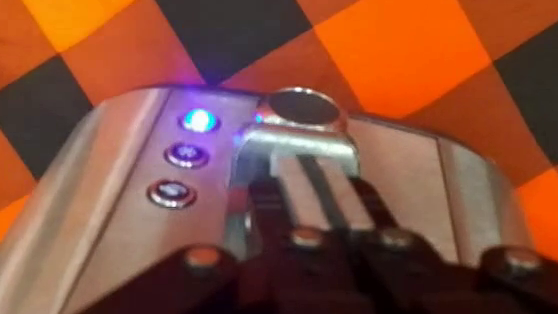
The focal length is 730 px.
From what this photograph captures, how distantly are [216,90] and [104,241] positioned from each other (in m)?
0.091

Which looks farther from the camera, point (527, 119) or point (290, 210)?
point (527, 119)

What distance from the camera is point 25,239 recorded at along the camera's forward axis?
0.175 metres

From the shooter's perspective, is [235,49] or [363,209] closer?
[363,209]

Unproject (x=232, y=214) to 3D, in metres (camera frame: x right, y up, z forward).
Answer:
(-0.012, -0.014, 0.186)

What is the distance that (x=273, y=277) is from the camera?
12.1 cm

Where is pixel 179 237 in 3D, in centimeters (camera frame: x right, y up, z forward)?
(-2.4, -1.9, 17.4)

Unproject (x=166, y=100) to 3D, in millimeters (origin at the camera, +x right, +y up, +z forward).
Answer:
(-37, 18, 235)

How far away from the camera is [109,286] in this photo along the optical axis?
15.6cm

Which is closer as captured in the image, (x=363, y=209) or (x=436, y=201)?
(x=363, y=209)

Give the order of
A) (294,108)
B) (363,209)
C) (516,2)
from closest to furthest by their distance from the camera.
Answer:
(363,209) → (294,108) → (516,2)

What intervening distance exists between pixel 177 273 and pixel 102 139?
106 mm

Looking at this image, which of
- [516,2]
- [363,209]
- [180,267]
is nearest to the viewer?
[180,267]

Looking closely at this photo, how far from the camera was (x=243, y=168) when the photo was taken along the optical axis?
7.54 inches

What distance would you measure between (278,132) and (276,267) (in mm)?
68

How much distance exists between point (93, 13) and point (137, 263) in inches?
5.08

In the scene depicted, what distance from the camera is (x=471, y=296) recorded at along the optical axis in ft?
0.368

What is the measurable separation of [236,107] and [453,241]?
8.0cm

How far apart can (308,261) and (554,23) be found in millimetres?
159

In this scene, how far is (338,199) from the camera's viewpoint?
15.1 centimetres

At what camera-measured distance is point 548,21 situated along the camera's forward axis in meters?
0.249

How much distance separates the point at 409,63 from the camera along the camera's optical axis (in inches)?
10.18

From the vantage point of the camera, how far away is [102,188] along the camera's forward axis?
18.9cm
